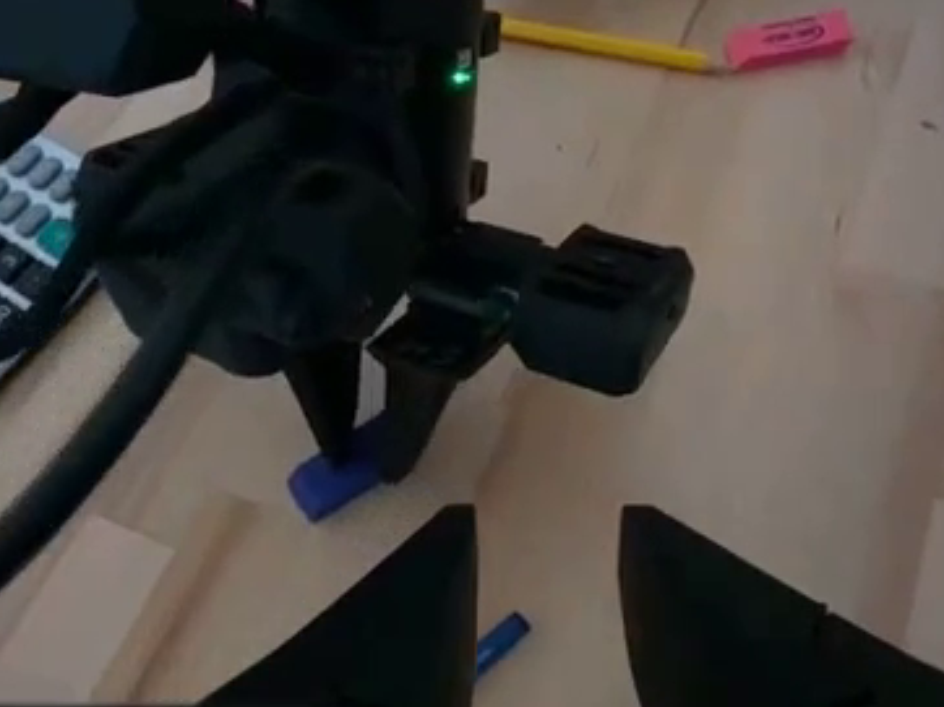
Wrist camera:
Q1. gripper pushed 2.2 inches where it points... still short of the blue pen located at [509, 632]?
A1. Yes

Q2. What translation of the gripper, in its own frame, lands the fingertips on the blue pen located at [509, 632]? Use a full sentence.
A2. In the gripper's own frame, the offset from the fingertips to the blue pen located at [509, 632] is 0.2 centimeters left, 10.0 centimeters down and 12.6 centimeters forward.

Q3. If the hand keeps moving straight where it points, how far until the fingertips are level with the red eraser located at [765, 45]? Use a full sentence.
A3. The approach depth from the fingertips to the red eraser located at [765, 45] is about 29.3 centimeters.

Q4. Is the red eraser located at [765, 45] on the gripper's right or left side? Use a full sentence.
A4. To center on the red eraser located at [765, 45], the arm must translate right.

